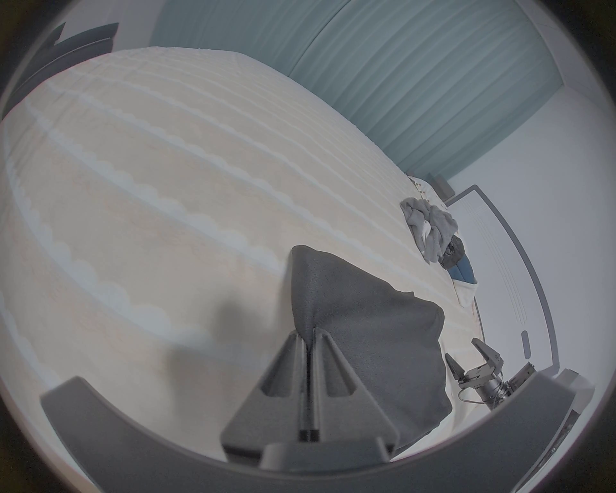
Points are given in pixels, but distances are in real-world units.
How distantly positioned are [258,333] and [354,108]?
61.16 inches

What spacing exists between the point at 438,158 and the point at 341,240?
176.0cm

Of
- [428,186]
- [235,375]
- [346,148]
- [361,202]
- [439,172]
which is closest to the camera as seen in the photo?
[235,375]

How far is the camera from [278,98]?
374 millimetres

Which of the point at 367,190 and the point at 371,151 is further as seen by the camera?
the point at 371,151

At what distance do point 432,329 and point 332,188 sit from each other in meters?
0.30

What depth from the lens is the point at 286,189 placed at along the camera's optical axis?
0.19 meters

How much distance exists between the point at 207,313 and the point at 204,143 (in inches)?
7.07

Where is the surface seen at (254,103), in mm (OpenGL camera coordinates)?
(-109, 300, -271)

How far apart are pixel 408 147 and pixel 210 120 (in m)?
1.62

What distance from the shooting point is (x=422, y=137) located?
109.2 centimetres

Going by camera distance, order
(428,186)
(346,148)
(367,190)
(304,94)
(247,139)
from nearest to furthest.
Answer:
(247,139) < (367,190) < (346,148) < (304,94) < (428,186)

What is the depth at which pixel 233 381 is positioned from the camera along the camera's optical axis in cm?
8.0

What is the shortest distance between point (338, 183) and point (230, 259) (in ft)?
0.77

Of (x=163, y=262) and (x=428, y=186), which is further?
(x=428, y=186)

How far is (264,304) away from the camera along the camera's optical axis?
0.12 metres

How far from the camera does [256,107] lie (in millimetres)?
264

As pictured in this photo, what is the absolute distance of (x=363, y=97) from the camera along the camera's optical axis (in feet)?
3.20

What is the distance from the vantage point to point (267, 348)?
0.10 meters

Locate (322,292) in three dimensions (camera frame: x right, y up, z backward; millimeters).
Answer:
(12, -37, -133)

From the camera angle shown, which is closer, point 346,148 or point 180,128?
point 180,128

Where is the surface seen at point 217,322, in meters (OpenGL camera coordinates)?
(-0.058, -0.048, -0.094)

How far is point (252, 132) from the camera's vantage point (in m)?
0.21
